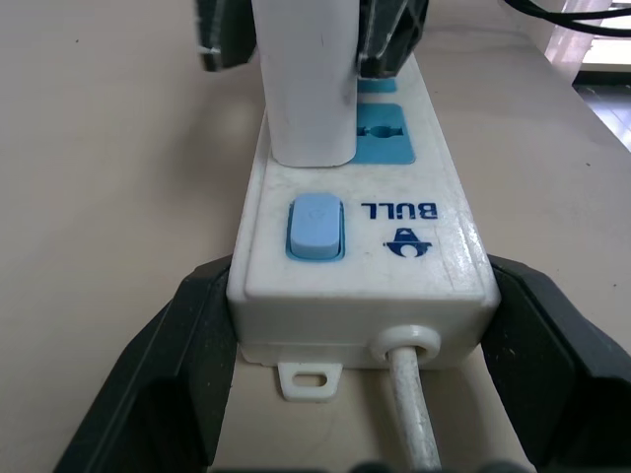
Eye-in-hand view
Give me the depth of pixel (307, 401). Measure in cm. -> Estimated at 9.7 centimeters.
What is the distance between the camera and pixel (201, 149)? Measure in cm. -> I'd estimate 16.5 centimeters.
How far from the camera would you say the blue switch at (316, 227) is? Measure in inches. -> It's roughly 3.4 inches from the lens.
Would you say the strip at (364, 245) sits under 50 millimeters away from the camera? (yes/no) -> no
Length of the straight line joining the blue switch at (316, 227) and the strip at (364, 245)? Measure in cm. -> The distance is about 1.1 centimeters.
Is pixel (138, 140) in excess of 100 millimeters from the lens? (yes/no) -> yes
